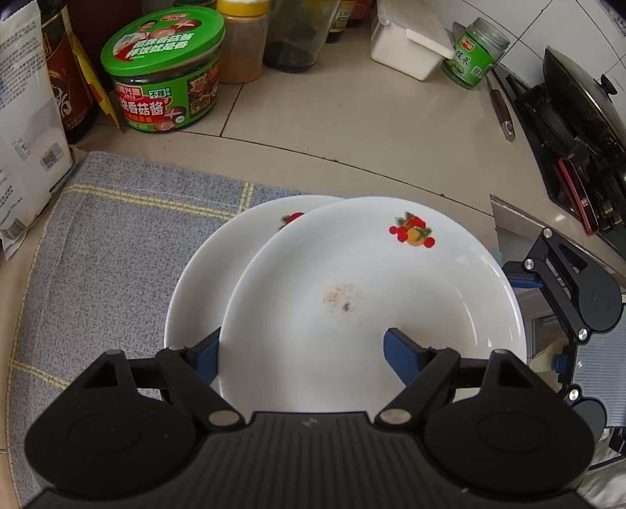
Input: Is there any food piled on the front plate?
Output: No, it only has a small brownish smudge on it.
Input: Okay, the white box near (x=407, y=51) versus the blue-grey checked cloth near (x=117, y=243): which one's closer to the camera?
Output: The blue-grey checked cloth.
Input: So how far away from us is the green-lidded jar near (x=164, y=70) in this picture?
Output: 151 mm.
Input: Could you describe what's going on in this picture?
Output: A black gripper with blue fingertips is reaching towards two white plates decorated with red fruit, which rest partly on a grey cloth on a tiled kitchen counter. Jars and other containers stand along the back of the counter. A covered pan sits on the stove to the right.
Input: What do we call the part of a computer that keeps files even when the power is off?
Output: The storage drive
